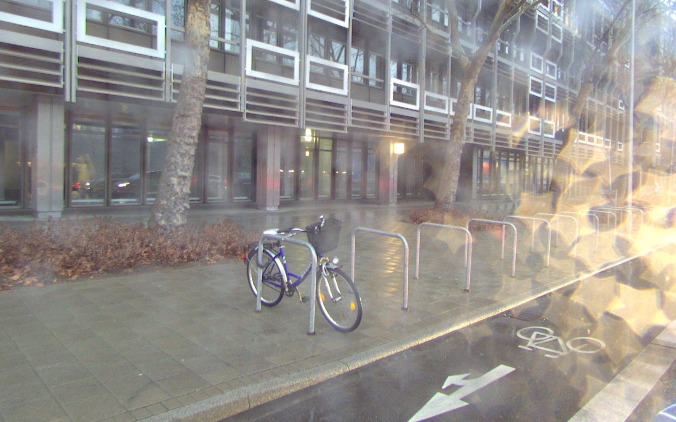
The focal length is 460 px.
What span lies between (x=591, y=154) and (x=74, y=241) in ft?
151

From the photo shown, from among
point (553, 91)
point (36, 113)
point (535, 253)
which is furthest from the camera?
point (553, 91)

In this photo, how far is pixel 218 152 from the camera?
19.0m

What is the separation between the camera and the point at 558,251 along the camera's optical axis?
10435 millimetres

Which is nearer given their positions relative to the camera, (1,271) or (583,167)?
(1,271)

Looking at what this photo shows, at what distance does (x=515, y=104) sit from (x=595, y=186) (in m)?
11.8

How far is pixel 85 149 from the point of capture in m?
30.2

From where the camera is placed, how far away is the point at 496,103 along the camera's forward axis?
26.5m

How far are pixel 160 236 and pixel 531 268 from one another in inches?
255

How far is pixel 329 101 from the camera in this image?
18263mm

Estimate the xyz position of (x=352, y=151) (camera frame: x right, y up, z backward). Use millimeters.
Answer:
(734, 2986, -24082)

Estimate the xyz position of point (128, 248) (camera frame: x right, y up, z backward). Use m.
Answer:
(-2.98, -0.51, -6.39)

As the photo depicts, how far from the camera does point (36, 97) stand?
1116 centimetres

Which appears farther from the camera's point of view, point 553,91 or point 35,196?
point 553,91

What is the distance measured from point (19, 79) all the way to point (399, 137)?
1635 cm

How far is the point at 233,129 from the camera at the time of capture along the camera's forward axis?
18483 mm

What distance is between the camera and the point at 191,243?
7232 millimetres

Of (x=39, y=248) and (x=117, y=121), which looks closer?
(x=39, y=248)

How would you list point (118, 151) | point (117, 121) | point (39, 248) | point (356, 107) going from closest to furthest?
1. point (39, 248)
2. point (117, 121)
3. point (356, 107)
4. point (118, 151)

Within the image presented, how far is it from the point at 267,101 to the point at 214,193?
19.6ft

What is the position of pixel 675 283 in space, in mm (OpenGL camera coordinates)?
(5310, -1076, -7803)

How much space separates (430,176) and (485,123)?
444 cm

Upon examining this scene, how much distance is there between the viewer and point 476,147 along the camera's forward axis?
1083 inches
